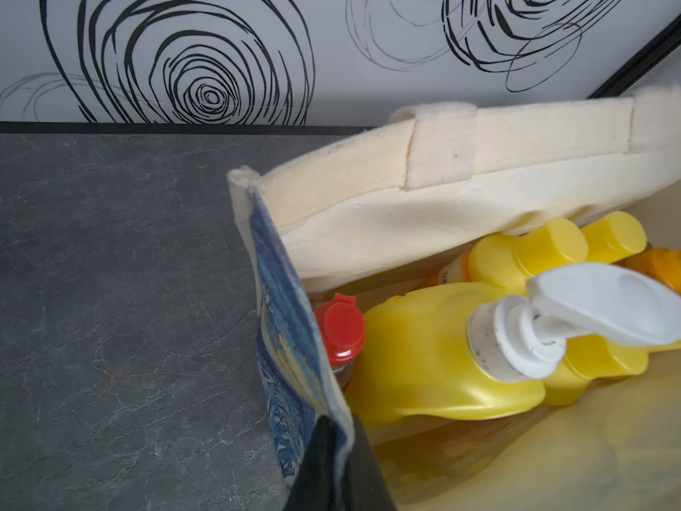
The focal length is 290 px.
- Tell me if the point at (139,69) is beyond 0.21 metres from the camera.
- Yes.
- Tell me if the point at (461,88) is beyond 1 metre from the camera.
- No.
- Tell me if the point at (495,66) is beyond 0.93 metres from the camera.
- No.
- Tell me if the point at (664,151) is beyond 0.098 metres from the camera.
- Yes.
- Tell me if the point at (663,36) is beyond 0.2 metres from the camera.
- Yes.
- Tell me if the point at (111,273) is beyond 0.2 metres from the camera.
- Yes.
